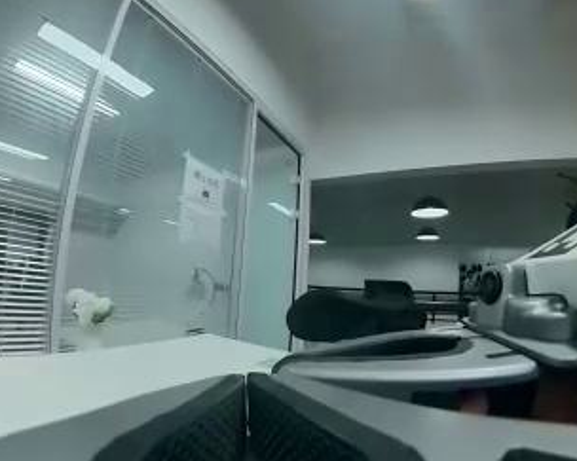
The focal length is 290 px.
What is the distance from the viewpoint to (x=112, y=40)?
34.78 inches

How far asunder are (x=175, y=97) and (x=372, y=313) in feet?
4.065

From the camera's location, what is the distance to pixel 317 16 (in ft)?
6.837

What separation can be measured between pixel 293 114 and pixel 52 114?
1.949m

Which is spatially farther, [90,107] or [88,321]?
[90,107]

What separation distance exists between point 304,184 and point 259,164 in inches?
28.22

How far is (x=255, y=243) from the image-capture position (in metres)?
1.865

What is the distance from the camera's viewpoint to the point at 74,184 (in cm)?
78.0

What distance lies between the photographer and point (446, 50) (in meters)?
2.230

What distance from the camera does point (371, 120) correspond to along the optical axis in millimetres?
2437

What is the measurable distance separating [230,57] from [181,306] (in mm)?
1501

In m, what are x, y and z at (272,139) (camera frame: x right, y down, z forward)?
(-0.112, -0.696, 2.126)

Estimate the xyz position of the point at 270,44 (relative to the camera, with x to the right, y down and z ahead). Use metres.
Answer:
(-0.103, -1.500, 2.068)

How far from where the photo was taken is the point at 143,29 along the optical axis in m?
1.020

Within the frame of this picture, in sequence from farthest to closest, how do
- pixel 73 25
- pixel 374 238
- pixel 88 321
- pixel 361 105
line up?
pixel 374 238 → pixel 361 105 → pixel 73 25 → pixel 88 321

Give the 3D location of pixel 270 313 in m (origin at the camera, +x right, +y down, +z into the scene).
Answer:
(-0.123, 0.616, 2.065)

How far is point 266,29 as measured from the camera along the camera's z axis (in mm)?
2015

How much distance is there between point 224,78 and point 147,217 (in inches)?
39.96

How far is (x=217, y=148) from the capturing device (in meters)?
1.490

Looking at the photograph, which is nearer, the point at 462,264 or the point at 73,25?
the point at 73,25

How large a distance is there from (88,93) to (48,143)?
25.2cm

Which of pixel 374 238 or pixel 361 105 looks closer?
pixel 361 105

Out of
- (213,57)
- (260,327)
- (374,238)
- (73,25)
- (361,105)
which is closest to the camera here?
(73,25)
